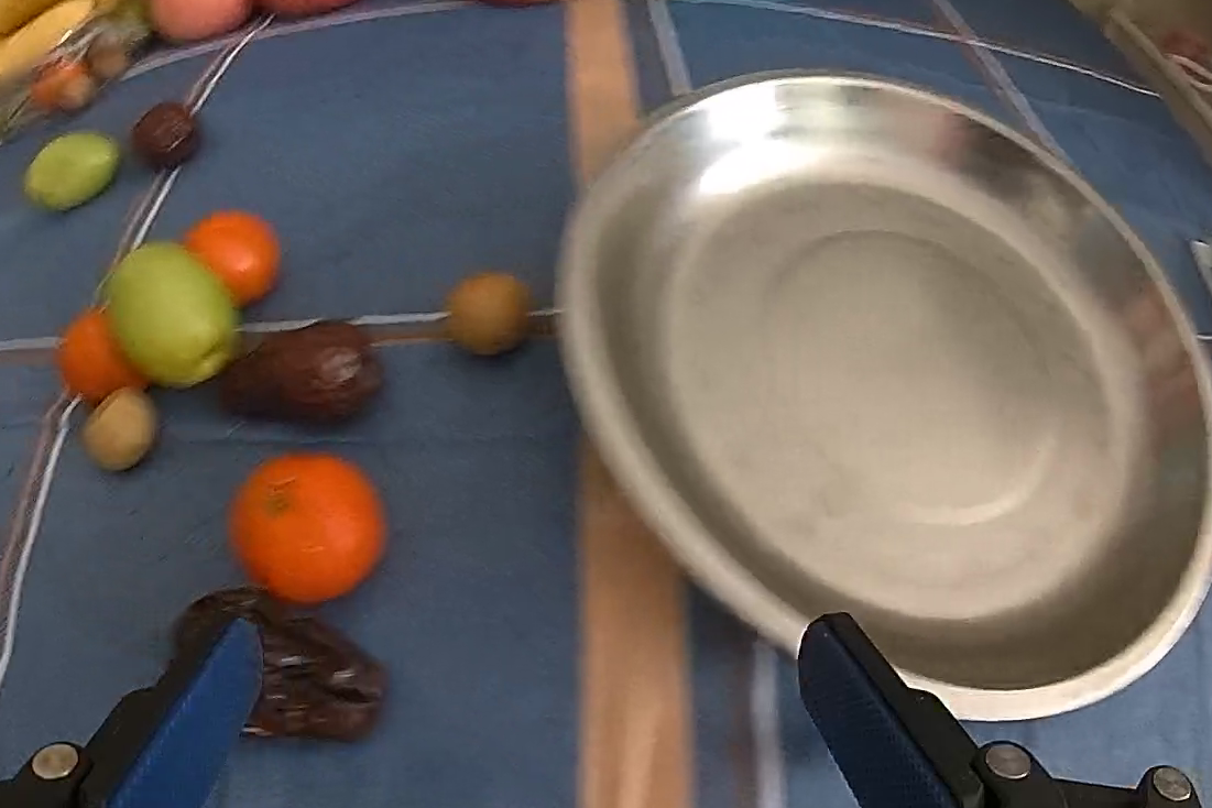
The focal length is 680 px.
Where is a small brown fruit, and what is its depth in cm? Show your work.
Position in the image: (491, 313)
Edges: (445, 312), (532, 317)
Size in pixels = sqrt((532 - 445)^2 + (317 - 312)^2) = 87 px
Physical size: about 2.5 cm
Depth = focal length * physical size / size in pixels = 680 * 2.5 / 87 = 19.5 cm
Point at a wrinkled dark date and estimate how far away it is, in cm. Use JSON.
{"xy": [309, 687], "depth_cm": 14.3}
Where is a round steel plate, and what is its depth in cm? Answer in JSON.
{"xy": [893, 445], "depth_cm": 17.9}
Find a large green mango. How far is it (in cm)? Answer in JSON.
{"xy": [172, 313], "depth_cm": 17.6}
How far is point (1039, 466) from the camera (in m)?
0.170
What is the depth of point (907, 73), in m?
0.265
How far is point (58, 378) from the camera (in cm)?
22.2
